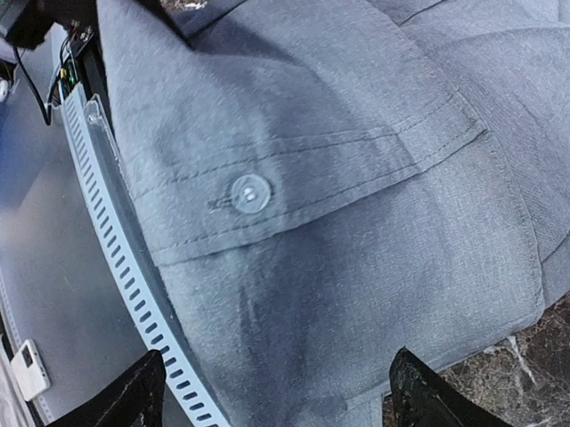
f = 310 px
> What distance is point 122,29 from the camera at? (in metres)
0.086
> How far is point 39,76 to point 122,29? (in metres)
0.473
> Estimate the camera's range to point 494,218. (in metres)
0.136
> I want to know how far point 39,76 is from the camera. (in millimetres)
367
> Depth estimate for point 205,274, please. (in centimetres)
9.3
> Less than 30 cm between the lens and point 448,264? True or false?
True.
